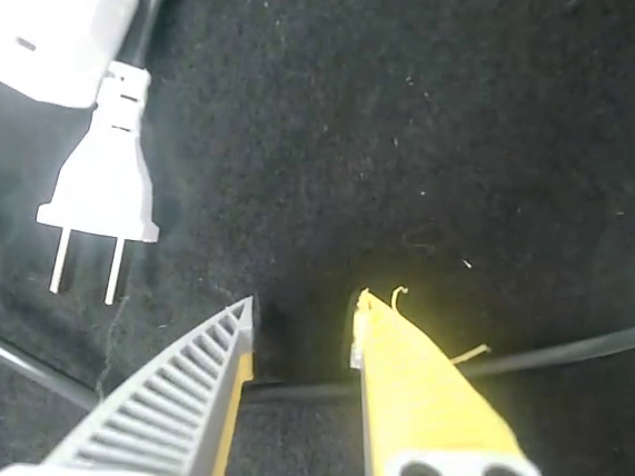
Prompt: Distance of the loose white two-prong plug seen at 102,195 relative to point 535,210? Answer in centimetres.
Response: Around 9.7 centimetres.

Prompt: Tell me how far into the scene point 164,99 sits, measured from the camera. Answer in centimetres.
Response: Somewhere near 11.6 centimetres.

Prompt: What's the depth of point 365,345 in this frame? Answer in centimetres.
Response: 10.8 centimetres from the camera.

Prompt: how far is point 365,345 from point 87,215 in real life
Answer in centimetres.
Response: Somewhere around 6.5 centimetres.

